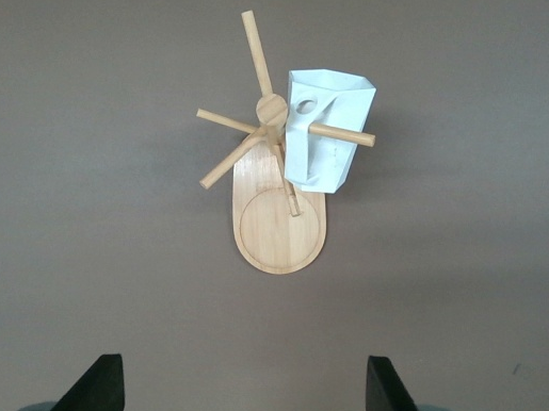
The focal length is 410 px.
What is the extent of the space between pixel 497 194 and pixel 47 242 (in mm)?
686

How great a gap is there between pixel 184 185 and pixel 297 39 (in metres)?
0.271

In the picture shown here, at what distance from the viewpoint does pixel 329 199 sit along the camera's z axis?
62.0 centimetres

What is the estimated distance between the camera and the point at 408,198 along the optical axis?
61.7 centimetres

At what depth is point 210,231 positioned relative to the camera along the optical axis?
2.050 ft

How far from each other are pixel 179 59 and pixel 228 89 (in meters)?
0.085

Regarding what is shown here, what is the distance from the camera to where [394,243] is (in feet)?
2.032

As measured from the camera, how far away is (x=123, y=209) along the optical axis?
0.626 m

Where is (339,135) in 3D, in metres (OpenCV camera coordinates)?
(0.053, -0.057, 0.342)

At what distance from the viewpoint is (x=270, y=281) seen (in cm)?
62.5

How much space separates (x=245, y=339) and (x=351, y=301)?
172mm

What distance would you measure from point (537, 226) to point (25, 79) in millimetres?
799

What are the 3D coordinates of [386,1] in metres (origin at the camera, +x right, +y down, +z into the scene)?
(0.161, -0.294, 0.608)

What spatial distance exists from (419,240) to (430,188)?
7.8 centimetres

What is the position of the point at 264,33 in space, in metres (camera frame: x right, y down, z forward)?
(-0.014, -0.250, 0.613)

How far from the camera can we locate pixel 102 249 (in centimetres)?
62.9

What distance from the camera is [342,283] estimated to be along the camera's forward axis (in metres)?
0.623

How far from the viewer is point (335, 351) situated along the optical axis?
0.627m
